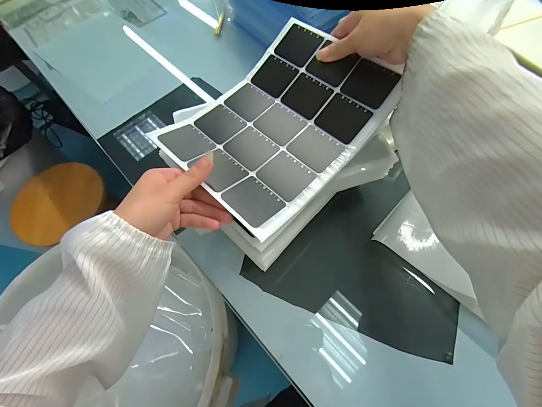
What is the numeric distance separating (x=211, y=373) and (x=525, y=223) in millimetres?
523

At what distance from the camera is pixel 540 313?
5.69 inches

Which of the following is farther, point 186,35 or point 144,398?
point 186,35

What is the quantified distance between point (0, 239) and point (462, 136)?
1170mm

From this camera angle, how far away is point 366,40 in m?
0.294

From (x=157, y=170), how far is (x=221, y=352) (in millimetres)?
395

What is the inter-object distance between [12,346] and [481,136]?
0.417 metres

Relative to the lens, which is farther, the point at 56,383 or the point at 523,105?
the point at 56,383

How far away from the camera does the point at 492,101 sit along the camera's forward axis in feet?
0.629

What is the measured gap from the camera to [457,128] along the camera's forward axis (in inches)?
8.42

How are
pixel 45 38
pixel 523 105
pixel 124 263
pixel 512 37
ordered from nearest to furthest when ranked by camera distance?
1. pixel 523 105
2. pixel 124 263
3. pixel 512 37
4. pixel 45 38

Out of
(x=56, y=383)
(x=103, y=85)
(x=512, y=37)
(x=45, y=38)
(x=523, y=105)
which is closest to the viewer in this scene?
(x=523, y=105)

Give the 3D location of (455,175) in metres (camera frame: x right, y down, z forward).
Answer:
(0.154, -0.023, 0.220)

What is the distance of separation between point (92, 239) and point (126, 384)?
58.5cm

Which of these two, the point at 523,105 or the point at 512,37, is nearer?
the point at 523,105

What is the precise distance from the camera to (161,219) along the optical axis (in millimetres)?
253

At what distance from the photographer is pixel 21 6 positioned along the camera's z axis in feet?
2.393

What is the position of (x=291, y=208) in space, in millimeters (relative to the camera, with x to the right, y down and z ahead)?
(22, 6, 289)

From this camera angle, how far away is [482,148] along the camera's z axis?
0.641ft

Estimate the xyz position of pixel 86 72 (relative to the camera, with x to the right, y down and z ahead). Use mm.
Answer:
(-415, -293, 596)

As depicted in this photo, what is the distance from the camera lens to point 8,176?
790 mm

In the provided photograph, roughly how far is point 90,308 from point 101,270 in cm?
3.5

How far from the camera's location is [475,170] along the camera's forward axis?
0.663ft
